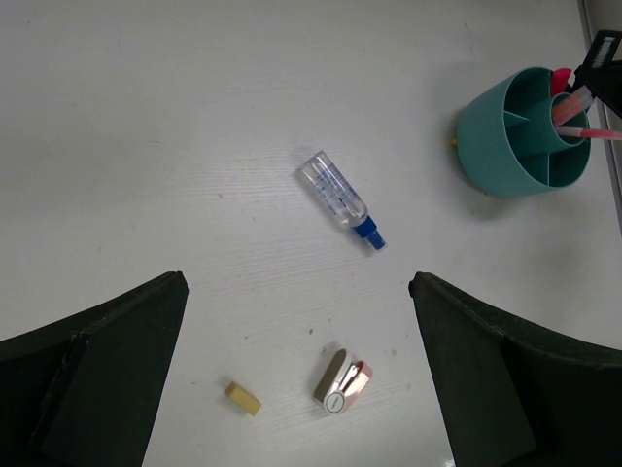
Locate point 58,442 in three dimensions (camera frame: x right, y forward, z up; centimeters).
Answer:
(-5.2, 7.7, -4.1)

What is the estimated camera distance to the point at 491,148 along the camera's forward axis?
44.6 cm

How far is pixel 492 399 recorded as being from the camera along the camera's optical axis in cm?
8.6

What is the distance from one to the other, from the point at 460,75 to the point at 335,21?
7.61 inches

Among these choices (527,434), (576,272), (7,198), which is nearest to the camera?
(527,434)

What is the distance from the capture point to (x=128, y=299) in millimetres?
111

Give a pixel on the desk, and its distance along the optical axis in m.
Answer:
(146, 117), 0.373 m

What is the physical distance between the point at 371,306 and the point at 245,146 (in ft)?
0.754

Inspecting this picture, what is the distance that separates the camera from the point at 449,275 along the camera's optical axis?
0.489 meters

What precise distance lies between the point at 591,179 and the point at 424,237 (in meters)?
0.353

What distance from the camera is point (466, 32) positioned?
1.772 feet

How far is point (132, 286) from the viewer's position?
0.355 m

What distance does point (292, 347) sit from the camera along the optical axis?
40.4 centimetres

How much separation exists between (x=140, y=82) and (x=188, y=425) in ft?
1.107

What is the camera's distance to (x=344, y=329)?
429 mm

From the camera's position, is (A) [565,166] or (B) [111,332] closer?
(B) [111,332]

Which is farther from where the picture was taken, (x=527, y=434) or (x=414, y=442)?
(x=414, y=442)

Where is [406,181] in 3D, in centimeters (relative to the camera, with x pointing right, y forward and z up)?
(11.7, 47.8, 7.2)
